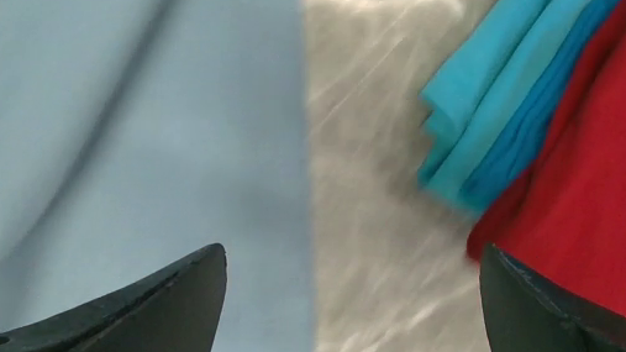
Question: If the camera pans right, will the fabric at 133,140 drift toward the middle of the frame?
Answer: No.

Question: Pulling the fabric at 133,140 toward the side edge of the photo it's farthest from: left or right?
Answer: Right.

